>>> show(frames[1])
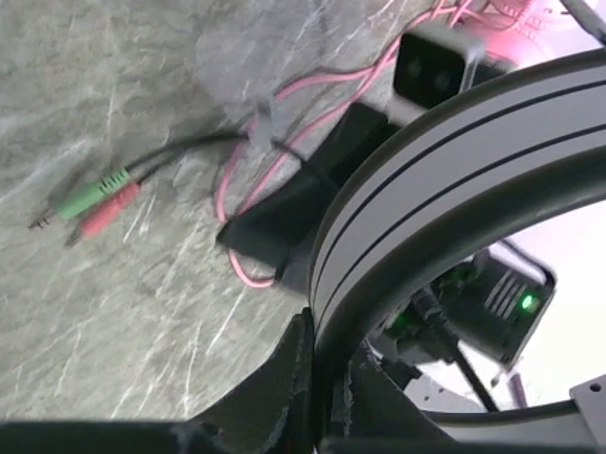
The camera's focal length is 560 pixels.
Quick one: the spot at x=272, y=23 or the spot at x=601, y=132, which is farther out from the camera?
spot at x=272, y=23
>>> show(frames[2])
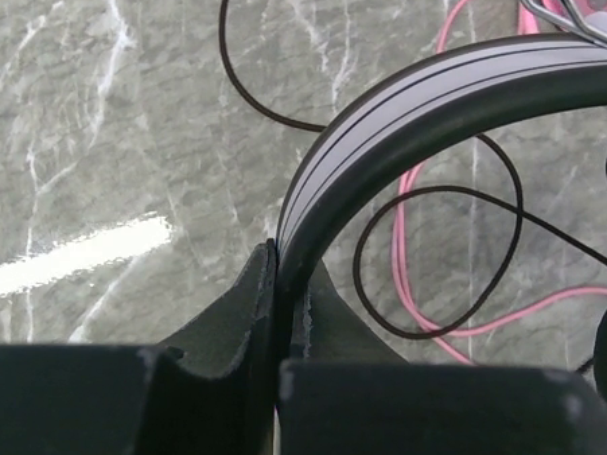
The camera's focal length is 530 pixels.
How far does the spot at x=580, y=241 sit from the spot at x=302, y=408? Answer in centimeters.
41.0
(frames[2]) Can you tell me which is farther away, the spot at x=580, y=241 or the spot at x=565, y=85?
spot at x=580, y=241
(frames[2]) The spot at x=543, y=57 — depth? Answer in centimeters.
10.2
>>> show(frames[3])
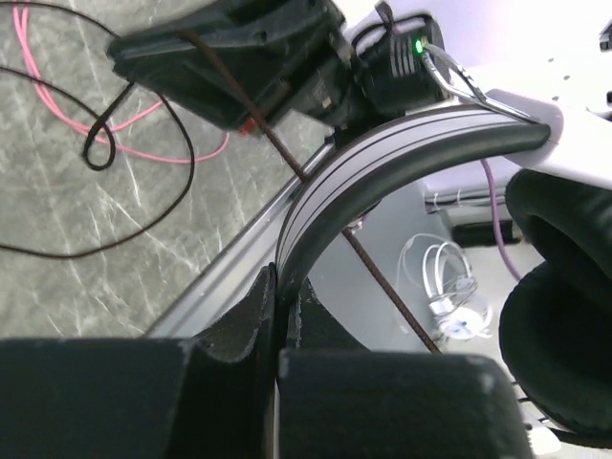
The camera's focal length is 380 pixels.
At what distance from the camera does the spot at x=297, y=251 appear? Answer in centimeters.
10.8
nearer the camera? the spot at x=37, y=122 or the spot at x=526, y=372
spot at x=526, y=372
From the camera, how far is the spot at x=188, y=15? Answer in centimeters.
21.3
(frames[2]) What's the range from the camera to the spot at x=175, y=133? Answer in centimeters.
34.4
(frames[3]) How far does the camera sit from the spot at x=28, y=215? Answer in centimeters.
33.1
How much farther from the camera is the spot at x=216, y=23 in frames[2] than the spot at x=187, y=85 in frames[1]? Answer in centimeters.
7.0
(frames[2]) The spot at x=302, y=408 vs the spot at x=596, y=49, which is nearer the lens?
spot at x=302, y=408
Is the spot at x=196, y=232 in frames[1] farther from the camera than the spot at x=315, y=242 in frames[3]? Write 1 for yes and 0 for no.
1
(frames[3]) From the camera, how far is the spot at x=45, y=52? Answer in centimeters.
35.3
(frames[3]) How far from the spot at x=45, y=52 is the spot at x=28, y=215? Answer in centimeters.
15.8
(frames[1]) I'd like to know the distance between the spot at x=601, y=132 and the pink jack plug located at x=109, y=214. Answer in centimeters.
24.6
